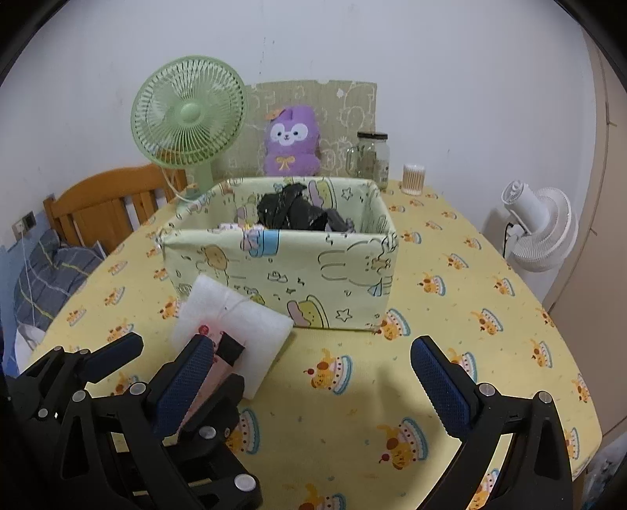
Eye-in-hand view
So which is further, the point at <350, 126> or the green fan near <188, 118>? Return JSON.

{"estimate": "point at <350, 126>"}

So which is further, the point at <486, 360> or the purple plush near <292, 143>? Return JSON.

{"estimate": "purple plush near <292, 143>"}

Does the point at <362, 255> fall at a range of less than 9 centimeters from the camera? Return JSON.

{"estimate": false}

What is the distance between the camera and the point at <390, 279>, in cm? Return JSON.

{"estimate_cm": 17.2}

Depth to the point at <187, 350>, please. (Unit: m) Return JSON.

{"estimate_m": 0.091}

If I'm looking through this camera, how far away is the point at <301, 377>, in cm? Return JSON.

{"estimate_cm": 17.7}

